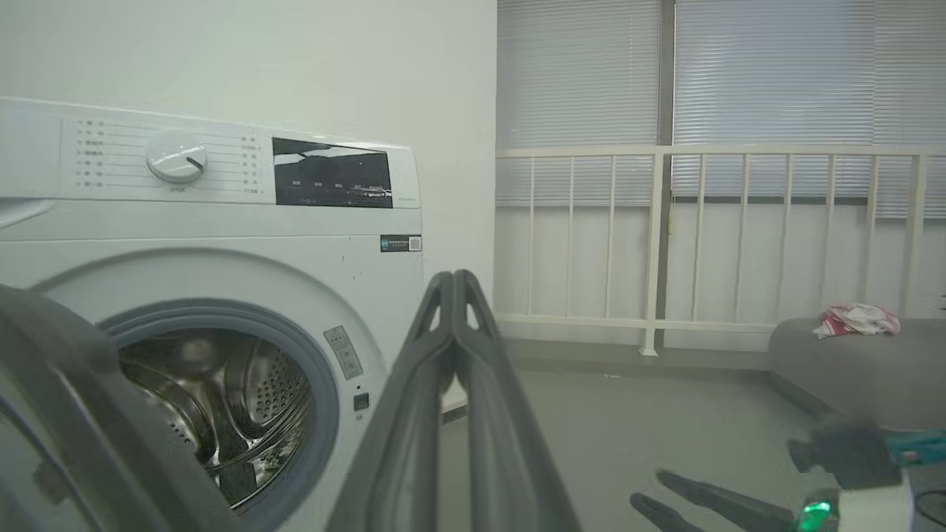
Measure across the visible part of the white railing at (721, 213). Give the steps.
Actual size ≈ 84.3 cm
Edge pixels: (721, 145), (721, 330)
Size in pixels = 330 - 145 = 185 px
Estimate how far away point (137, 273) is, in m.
0.376
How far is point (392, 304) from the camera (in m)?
0.535
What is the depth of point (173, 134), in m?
0.381
